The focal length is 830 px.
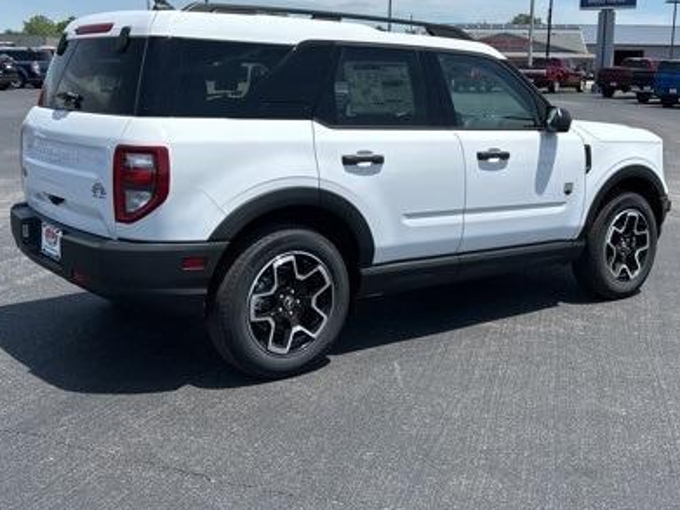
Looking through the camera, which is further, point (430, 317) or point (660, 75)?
point (660, 75)

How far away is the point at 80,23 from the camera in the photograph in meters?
4.53

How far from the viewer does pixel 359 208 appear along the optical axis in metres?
4.47

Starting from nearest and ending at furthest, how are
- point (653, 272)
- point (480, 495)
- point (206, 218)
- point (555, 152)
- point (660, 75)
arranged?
point (480, 495), point (206, 218), point (555, 152), point (653, 272), point (660, 75)

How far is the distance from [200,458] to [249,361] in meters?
0.76

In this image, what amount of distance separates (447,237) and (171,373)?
69.3 inches

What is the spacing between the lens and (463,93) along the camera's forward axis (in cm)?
501

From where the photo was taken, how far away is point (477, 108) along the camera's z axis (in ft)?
16.6

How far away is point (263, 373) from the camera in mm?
4346

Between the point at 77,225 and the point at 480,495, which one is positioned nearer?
the point at 480,495

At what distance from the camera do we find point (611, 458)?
12.0ft

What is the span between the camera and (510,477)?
3.47 meters

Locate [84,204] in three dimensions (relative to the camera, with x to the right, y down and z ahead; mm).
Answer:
(-1289, -256, 4168)

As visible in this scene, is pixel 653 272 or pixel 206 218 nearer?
pixel 206 218

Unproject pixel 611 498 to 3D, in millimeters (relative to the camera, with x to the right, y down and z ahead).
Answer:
(1063, 949, 3322)

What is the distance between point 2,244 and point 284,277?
3.90 m

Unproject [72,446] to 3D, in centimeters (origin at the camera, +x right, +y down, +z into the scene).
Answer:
(-116, 83, 367)

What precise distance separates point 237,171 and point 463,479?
1.75 meters

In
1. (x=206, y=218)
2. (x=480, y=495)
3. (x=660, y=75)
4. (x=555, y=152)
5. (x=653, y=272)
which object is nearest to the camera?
(x=480, y=495)

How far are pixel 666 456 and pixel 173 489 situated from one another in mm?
2110

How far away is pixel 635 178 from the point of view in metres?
6.04

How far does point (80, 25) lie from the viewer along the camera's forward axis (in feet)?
14.8

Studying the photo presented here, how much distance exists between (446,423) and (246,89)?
190 cm
